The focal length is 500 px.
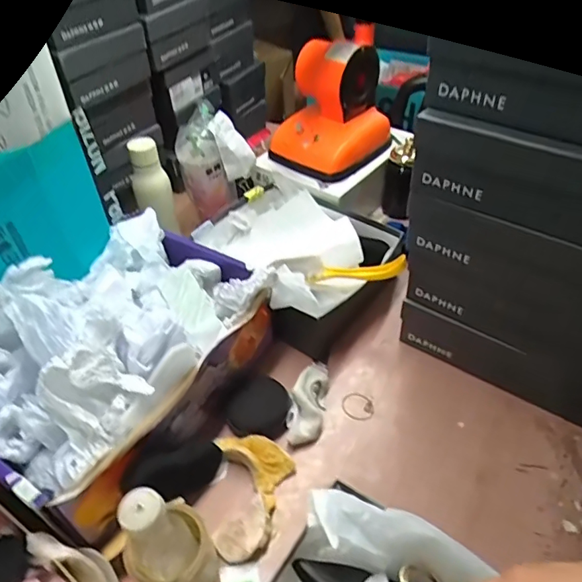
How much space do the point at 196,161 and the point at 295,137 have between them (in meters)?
0.19

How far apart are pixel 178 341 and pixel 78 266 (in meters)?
0.26

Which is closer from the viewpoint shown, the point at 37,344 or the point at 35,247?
the point at 37,344

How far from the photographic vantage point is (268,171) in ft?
3.14

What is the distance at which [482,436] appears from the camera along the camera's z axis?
26.60 inches

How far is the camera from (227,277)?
2.442 ft

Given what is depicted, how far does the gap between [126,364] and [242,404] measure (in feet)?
0.67

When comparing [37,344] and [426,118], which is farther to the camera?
[37,344]

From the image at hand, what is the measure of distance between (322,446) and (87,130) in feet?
1.77

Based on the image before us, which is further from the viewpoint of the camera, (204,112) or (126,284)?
(204,112)

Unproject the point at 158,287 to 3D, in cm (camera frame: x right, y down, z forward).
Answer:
(-18.6, -0.5, 69.7)

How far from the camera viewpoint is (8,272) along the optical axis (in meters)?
0.62

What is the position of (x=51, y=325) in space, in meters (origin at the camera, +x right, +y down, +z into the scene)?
(-0.283, 0.040, 0.588)

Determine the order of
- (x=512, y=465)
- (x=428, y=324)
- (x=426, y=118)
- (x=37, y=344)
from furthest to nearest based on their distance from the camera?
(x=428, y=324) → (x=512, y=465) → (x=37, y=344) → (x=426, y=118)

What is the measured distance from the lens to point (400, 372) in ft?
2.51

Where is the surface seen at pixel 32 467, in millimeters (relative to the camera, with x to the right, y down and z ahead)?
(-293, 199, 562)

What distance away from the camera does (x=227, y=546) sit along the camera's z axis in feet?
1.91

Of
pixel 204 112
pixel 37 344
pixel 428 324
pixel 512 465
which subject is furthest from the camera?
pixel 204 112

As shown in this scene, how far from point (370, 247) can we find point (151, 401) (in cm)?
46.8

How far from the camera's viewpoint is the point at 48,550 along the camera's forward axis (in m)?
0.50

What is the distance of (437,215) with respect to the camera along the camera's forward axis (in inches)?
23.59

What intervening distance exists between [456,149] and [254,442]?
0.43 meters

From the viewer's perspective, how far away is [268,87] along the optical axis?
1.68m
